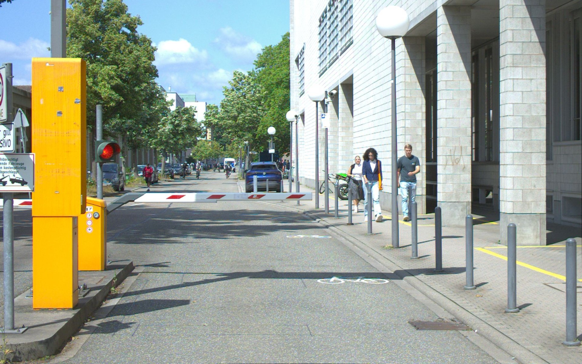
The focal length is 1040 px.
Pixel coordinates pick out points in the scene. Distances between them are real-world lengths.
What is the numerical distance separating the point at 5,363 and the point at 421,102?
21320 mm

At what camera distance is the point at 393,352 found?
8410 millimetres

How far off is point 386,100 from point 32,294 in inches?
866

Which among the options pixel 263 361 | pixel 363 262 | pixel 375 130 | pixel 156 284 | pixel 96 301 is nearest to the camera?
pixel 263 361

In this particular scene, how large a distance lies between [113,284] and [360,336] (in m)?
3.54

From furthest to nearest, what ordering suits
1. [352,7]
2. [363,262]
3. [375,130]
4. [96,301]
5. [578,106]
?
[352,7]
[375,130]
[578,106]
[363,262]
[96,301]

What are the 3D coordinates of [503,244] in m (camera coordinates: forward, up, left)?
(17.78, -1.12, -3.67)

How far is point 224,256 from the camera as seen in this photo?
1620 cm

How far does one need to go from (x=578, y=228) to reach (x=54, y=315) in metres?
14.9

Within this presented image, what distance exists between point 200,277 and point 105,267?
1365 mm

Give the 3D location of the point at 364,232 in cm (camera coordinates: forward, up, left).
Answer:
(2123, -111, -155)

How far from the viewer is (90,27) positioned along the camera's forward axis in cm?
5187

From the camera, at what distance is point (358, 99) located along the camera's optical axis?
43864mm

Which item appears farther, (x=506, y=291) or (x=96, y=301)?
(x=506, y=291)

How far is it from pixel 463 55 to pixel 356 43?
2009 cm

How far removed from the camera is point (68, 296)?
926cm

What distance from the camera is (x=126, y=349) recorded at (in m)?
8.24

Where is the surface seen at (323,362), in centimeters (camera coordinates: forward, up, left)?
(793, -139, -26)

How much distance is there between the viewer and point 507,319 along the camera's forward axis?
9742 mm

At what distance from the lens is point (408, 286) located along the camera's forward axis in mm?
12796

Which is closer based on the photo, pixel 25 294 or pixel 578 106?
pixel 25 294

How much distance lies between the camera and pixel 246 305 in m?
10.9

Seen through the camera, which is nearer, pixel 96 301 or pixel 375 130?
pixel 96 301
